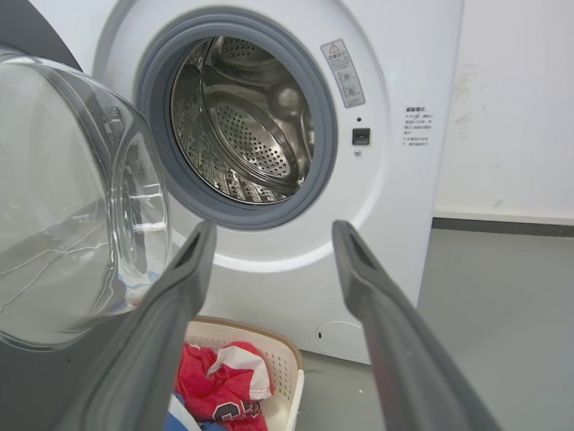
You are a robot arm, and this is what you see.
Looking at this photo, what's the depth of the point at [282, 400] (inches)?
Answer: 21.7 in.
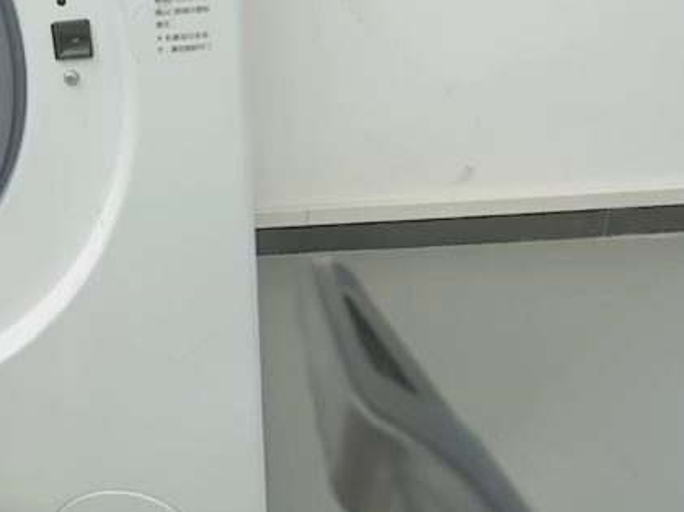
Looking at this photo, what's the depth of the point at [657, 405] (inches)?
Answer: 37.3 in.
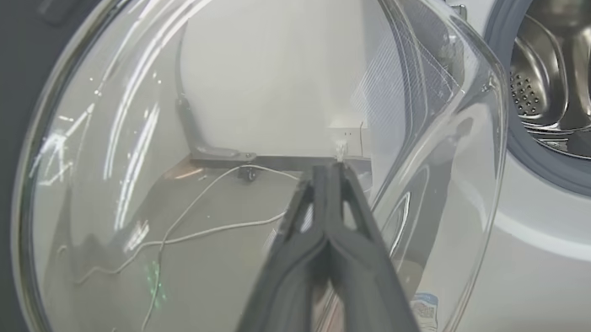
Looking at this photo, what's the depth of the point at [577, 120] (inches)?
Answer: 30.4 in.
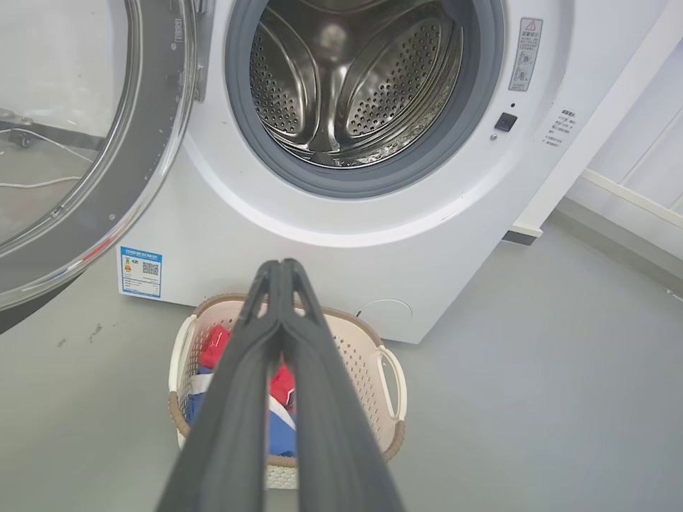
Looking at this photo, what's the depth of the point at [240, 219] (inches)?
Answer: 20.6 in.
